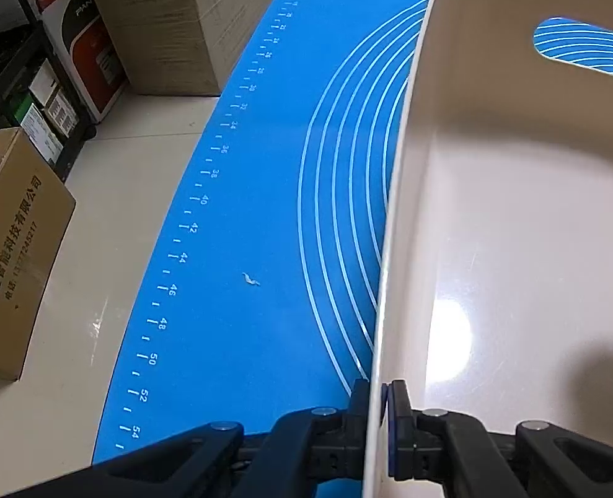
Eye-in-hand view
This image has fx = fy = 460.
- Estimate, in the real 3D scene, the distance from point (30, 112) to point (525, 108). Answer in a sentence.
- Measured point to point, point (30, 112) and point (525, 108) are 89.1 centimeters apart.
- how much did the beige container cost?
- can't tell from the photo
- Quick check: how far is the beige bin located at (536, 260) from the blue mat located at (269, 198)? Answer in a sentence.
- The Euclidean distance from the beige bin located at (536, 260) to the blue mat located at (269, 198) measures 15.5 centimeters.
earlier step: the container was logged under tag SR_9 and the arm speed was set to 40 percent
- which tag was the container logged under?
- SR_9
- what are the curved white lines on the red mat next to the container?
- the mat is blue, not red
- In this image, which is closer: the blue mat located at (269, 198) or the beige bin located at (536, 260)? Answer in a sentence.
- Of the blue mat located at (269, 198) and the beige bin located at (536, 260), the shallower in depth is the beige bin.
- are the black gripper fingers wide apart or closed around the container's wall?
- closed around the wall
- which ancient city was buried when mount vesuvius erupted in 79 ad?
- pompeii was buried by the eruption, along with nearby herculaneum.
